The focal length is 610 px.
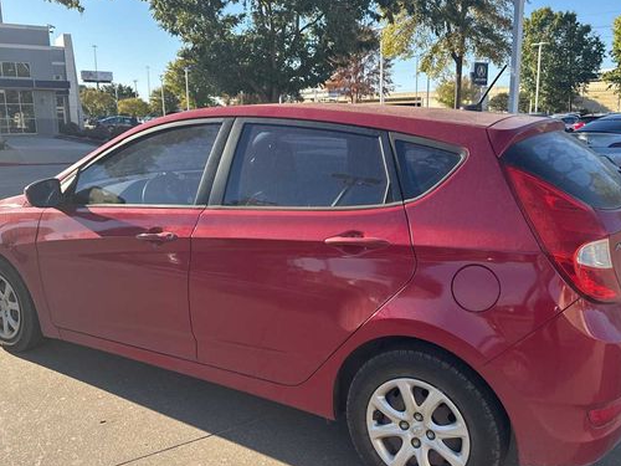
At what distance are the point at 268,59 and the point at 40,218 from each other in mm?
14311

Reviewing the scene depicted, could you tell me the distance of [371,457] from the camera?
2.72 meters

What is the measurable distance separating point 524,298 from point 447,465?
818 millimetres

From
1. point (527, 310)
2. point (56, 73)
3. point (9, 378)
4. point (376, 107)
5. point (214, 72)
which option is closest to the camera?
point (527, 310)

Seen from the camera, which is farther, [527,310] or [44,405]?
[44,405]

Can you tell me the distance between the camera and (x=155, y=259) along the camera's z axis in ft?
10.5

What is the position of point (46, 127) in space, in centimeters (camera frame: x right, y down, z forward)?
(-1988, -797, 4666)

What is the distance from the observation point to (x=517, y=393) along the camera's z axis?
2.31m

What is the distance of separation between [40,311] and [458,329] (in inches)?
110

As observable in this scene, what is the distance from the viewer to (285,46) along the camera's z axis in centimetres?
1730

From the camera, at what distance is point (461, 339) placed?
2.33 m

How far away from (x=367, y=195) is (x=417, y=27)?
25429mm

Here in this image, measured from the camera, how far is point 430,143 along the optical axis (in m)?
2.62

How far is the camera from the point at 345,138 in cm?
281

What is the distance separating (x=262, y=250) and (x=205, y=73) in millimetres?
15948

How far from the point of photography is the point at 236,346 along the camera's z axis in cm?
303

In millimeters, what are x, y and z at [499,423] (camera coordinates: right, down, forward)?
(755, 757, 2390)

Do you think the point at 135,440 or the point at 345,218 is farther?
the point at 135,440

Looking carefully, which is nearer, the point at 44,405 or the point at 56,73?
the point at 44,405

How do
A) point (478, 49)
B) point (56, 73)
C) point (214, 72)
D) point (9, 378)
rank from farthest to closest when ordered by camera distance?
point (56, 73) > point (478, 49) > point (214, 72) > point (9, 378)

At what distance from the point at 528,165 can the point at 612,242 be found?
1.49 feet

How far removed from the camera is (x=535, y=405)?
2301mm

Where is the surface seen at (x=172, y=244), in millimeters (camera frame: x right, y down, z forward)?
(-706, 57, 3135)
